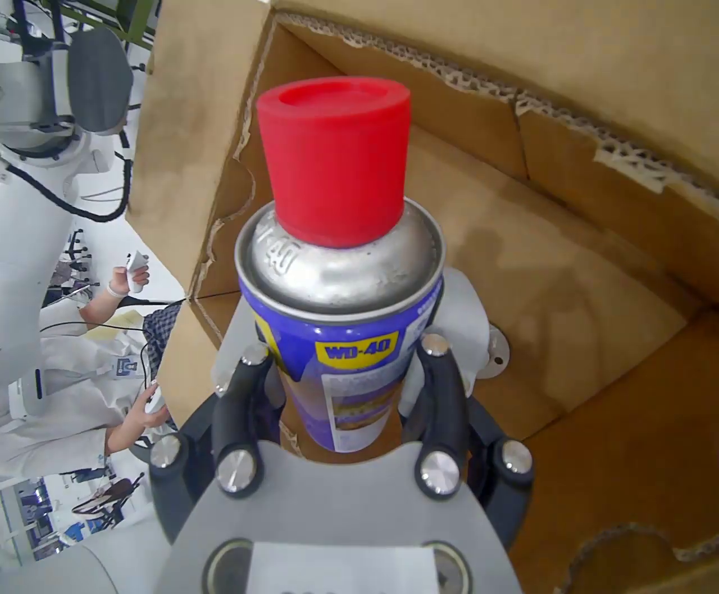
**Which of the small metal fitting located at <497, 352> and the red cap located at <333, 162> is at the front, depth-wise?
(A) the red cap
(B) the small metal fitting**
A

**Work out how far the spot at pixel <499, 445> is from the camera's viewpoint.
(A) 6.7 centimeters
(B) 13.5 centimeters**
A

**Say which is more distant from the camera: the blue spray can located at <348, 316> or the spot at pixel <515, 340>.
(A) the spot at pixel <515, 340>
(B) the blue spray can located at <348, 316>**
A

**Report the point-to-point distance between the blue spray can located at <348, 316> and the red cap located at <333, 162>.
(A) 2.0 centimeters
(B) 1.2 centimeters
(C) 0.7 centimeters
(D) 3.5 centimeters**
D

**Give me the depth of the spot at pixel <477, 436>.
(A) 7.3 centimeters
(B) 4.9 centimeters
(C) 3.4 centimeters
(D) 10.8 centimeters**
A

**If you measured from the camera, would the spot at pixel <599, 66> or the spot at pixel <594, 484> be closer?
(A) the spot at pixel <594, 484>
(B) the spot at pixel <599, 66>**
B

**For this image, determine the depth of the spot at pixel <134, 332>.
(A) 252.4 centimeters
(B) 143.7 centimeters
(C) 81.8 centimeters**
C

